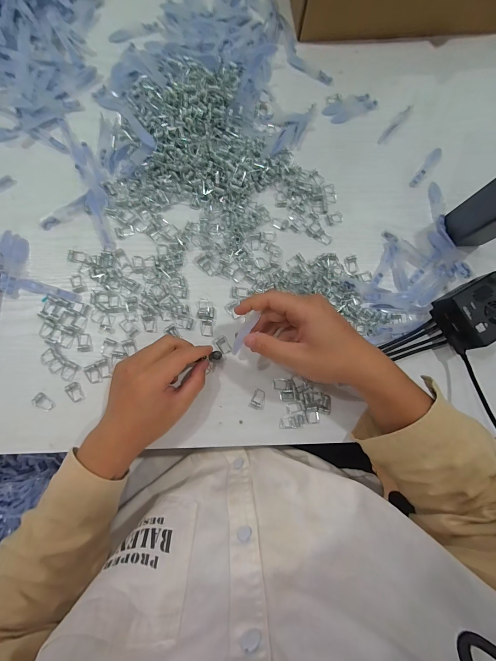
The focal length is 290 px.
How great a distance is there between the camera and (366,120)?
1.475 ft

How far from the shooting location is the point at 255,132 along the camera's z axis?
43.1cm

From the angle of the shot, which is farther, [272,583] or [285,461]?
[285,461]

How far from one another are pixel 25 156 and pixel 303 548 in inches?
23.81

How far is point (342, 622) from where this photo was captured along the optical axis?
223 millimetres

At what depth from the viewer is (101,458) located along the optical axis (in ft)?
1.011

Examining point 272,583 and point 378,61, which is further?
point 378,61

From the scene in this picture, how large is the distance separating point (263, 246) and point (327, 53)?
1.146ft

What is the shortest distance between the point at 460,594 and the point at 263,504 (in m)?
0.183

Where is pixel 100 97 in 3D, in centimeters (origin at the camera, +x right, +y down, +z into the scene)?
(-21.8, -34.4, 43.3)

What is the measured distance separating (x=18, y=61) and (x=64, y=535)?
615 millimetres

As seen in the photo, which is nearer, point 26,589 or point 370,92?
point 26,589

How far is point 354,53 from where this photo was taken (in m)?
0.470

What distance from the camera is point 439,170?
0.442m

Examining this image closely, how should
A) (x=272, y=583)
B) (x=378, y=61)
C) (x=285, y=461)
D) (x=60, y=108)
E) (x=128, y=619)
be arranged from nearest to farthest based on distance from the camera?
(x=128, y=619), (x=272, y=583), (x=285, y=461), (x=60, y=108), (x=378, y=61)

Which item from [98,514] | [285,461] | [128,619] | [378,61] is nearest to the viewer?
[128,619]

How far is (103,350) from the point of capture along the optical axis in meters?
0.375

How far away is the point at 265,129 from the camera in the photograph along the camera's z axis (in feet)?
1.417

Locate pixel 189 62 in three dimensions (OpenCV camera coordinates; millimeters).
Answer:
(-81, -370, 404)

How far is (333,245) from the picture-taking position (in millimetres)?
417

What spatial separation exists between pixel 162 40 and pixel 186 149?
21.7 centimetres

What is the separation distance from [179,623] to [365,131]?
0.629 metres

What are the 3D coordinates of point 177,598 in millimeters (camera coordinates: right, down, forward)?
(-63, 240, 262)
